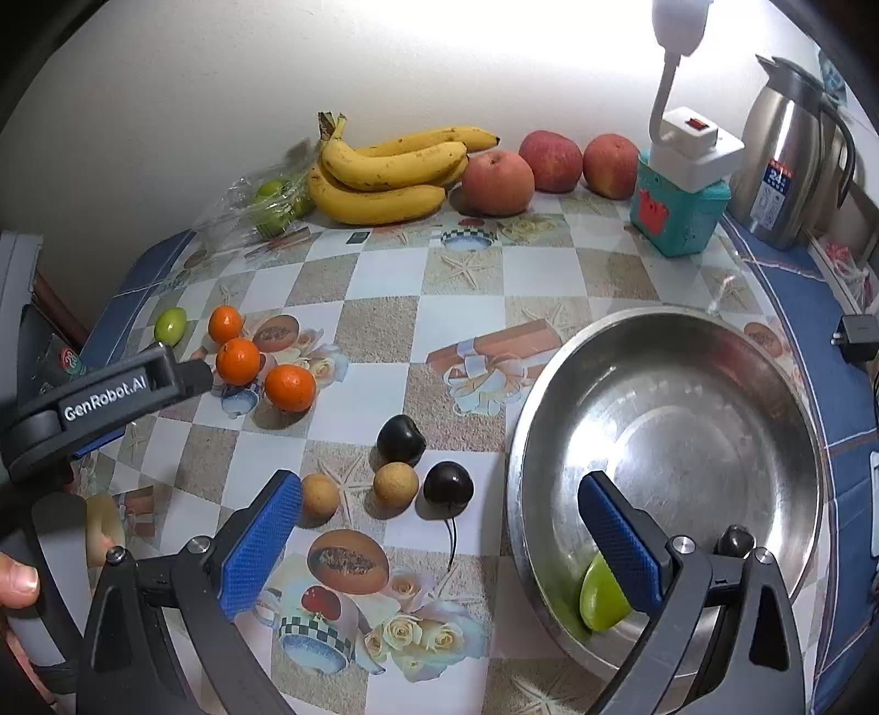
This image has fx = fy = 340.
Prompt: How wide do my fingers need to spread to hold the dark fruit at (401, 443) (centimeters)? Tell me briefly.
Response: 2.8 centimetres wide.

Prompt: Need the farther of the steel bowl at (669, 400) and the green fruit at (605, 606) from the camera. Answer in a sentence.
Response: The steel bowl is more distant.

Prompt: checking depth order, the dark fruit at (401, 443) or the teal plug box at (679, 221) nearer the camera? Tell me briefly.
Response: The dark fruit, by the look of it.

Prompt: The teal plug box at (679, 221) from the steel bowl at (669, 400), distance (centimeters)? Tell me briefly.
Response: ~16.4 centimetres

